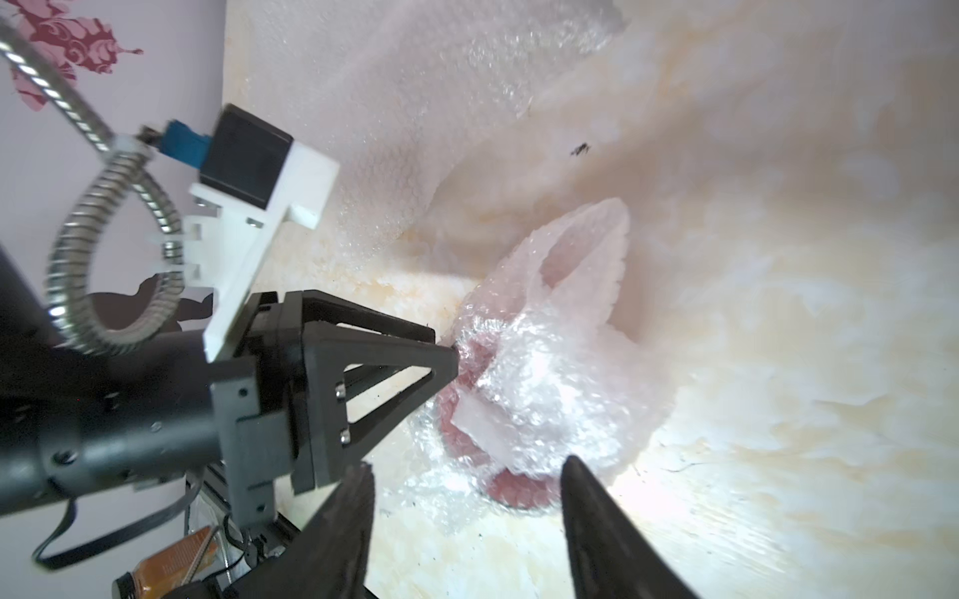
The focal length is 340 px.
<question>How much further along its pointing direction must the tool tip go to reach the level of the bubble wrap seen at [391, 82] in mm? No need to be exact. Tell me briefly.</question>
<answer>Estimated 308 mm.</answer>
<question>Which horizontal and vertical shift centers the end effector on the bubble wrap seen at [391, 82] in mm? No need to be exact. Use a full sentence.</question>
<answer>77 mm to the left and 110 mm up should do it.</answer>
